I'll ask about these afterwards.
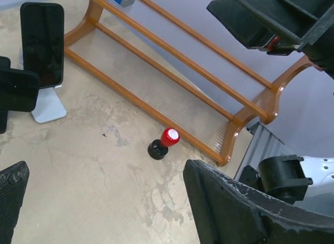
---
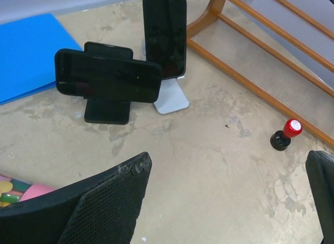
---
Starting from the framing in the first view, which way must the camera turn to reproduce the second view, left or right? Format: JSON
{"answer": "left"}
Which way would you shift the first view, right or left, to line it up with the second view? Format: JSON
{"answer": "right"}
